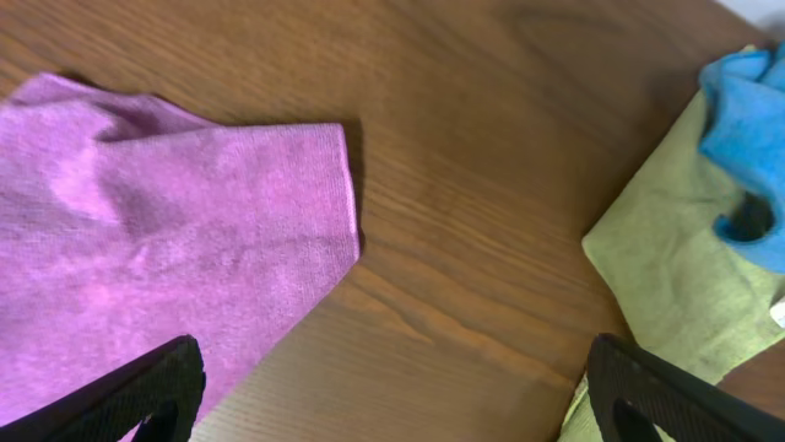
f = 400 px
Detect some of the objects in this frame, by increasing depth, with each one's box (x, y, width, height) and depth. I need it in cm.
- pink cloth: [0, 74, 359, 351]; 24.2 cm
- blue cloth: [699, 44, 86, 230]; 29.1 cm
- green cloth: [559, 93, 225, 349]; 31.3 cm

